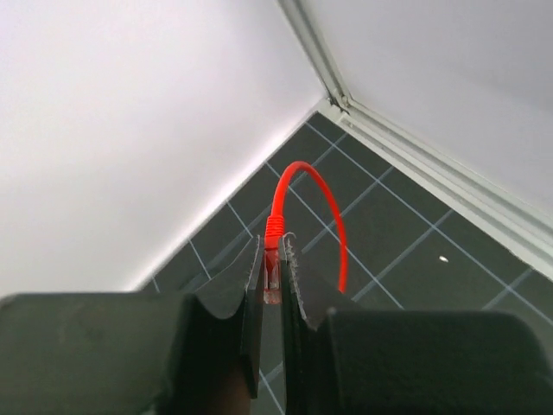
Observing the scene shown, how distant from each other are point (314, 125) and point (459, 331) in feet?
1.984

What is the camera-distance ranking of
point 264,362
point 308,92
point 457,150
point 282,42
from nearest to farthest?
point 457,150
point 264,362
point 282,42
point 308,92

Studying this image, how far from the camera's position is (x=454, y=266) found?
41.4 centimetres

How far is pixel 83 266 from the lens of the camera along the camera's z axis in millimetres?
579

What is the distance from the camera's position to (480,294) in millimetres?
389

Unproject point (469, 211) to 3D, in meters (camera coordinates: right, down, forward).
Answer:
(0.247, 0.006, 0.432)

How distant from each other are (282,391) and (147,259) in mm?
356

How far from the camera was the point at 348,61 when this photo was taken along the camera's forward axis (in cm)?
49.6

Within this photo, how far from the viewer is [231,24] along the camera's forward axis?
18.41 inches

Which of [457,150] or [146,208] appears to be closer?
[457,150]

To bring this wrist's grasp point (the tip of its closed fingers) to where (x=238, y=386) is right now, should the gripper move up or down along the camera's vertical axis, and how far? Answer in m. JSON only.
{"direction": "down", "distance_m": 0.019}

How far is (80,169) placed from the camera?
1.554ft

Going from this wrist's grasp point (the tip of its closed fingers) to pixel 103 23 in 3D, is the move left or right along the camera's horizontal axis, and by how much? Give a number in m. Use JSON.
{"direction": "left", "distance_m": 0.199}

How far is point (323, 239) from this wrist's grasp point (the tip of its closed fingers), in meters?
0.373

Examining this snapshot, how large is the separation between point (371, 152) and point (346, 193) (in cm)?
7.8

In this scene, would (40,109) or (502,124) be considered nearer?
(502,124)

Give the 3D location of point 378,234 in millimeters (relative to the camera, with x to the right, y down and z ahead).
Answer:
(142, 39, 477)

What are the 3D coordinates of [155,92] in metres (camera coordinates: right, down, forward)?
(-0.169, -0.158, 0.467)

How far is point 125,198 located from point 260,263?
1.619ft

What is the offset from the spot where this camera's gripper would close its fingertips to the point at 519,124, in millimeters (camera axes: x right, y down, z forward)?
(226, -94, 159)

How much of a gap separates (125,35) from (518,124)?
43.8 centimetres

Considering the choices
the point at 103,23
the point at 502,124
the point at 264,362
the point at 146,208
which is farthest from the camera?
the point at 146,208

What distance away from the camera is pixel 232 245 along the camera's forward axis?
1.944 ft

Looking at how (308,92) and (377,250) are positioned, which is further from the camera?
(308,92)

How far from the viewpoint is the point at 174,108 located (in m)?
0.496

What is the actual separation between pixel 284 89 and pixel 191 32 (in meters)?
0.191

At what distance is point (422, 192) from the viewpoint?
472 mm
